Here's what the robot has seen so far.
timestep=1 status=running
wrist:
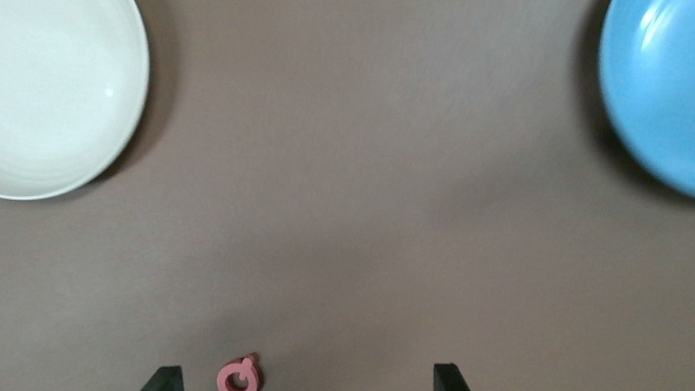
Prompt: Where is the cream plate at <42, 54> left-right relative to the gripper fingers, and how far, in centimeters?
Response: left 21.3 cm

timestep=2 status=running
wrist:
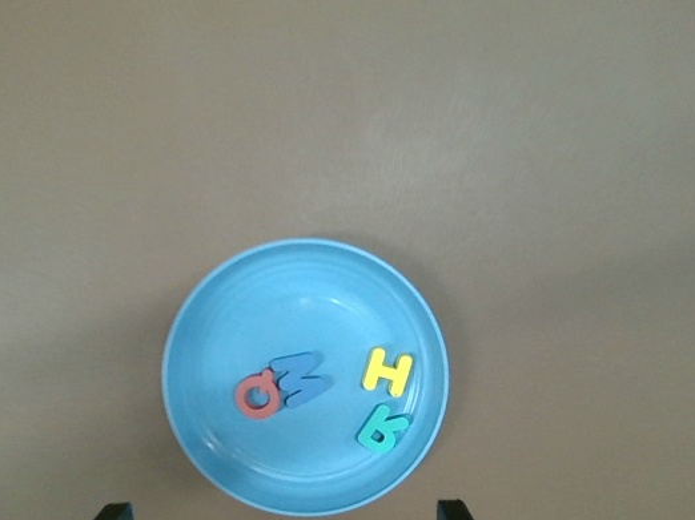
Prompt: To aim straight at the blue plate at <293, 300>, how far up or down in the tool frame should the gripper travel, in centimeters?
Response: up 5.1 cm

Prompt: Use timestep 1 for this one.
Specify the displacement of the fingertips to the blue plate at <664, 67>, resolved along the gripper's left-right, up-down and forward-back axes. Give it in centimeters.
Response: right 23.4 cm, up 13.8 cm and forward 15.7 cm

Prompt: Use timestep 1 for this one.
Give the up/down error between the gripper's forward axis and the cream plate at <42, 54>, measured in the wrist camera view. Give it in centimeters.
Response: up 15.5 cm

